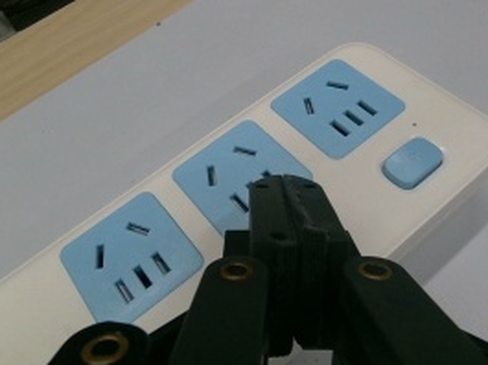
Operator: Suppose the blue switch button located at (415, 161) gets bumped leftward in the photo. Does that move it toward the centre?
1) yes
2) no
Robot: 1)
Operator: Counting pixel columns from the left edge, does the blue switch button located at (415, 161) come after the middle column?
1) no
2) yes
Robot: 2)
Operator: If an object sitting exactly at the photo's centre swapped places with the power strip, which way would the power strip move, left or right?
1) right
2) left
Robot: 2)
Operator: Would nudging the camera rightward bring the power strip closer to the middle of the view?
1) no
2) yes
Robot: 2)
